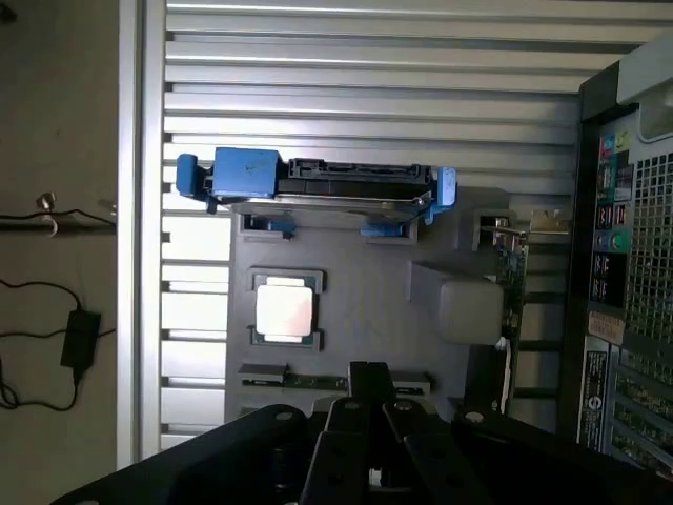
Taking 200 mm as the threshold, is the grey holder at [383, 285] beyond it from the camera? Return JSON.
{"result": true}
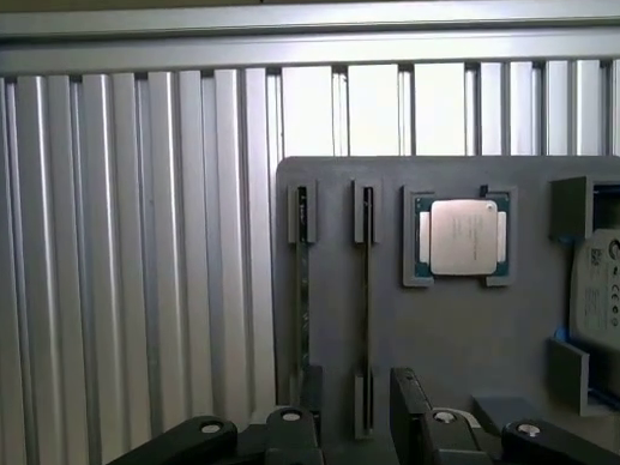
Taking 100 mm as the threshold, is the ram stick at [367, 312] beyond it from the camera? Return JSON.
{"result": true}
